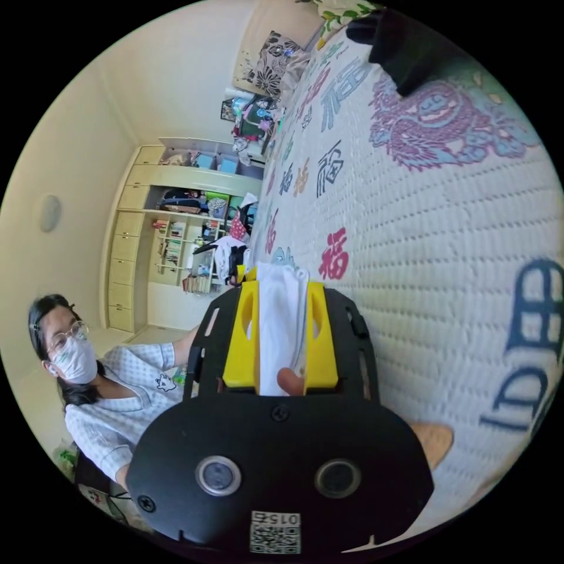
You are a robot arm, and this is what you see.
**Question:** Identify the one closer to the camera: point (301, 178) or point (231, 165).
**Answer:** Point (301, 178)

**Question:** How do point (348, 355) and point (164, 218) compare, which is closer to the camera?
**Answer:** Point (348, 355)

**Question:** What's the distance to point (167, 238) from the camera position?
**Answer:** 7.9 ft

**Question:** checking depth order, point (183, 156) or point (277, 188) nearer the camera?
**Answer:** Point (277, 188)

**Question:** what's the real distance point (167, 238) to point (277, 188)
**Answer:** 9.4 ft

